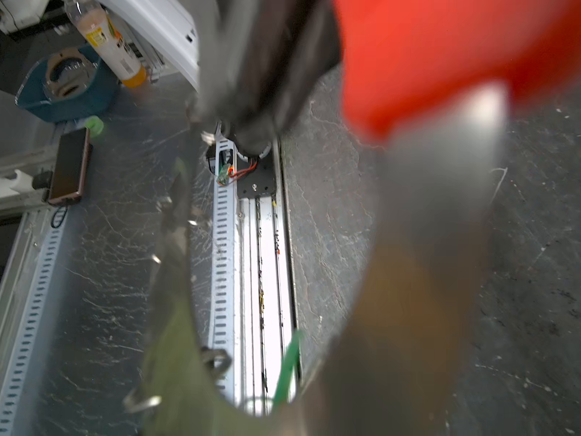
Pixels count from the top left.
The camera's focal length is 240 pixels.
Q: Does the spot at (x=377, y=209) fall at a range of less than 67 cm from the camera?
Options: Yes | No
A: Yes
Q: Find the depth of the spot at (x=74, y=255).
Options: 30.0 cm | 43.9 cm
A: 43.9 cm
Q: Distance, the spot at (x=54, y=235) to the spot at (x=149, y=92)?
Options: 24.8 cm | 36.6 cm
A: 36.6 cm
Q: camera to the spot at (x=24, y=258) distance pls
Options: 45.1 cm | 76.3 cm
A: 45.1 cm
